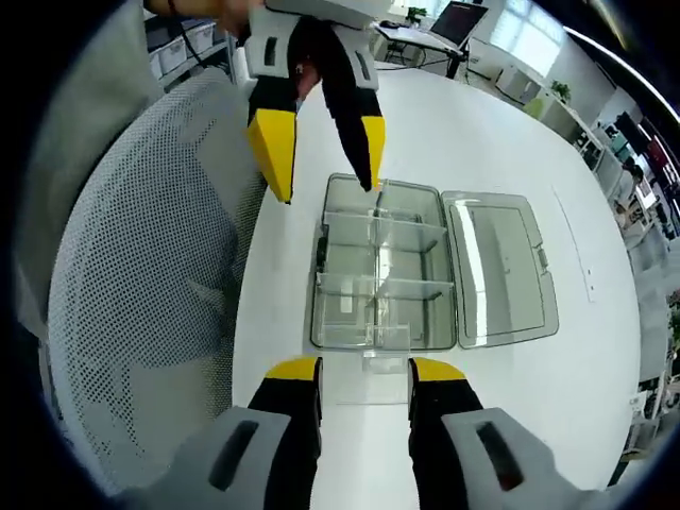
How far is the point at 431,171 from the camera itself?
0.303 m

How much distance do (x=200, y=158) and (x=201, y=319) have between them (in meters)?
0.167

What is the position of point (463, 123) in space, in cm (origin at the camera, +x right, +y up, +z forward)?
(23.6, 30.2, 39.4)

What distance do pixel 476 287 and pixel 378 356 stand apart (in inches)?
4.50

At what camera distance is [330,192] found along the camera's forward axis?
211 mm

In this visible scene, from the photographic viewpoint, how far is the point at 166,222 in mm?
150

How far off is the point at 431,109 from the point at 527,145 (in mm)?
316

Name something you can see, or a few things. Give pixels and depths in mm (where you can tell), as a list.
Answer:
- clear smoky plastic box (377,271)
- grey mesh chair (138,308)
- clear divider (374,381)
- round white table (468,138): 366 mm

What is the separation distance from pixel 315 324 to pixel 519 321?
188mm

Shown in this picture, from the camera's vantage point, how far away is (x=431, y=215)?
232mm

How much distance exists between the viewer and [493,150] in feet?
1.208

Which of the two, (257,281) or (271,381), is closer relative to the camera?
(271,381)

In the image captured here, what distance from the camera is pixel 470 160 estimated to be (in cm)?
33.3

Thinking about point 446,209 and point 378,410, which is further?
point 446,209

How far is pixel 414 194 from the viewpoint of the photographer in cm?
23.1

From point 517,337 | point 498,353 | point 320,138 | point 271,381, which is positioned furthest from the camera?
point 320,138

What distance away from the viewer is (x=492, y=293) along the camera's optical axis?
187mm

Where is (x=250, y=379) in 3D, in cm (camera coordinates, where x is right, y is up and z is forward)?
(-10.1, -11.3, 17.0)
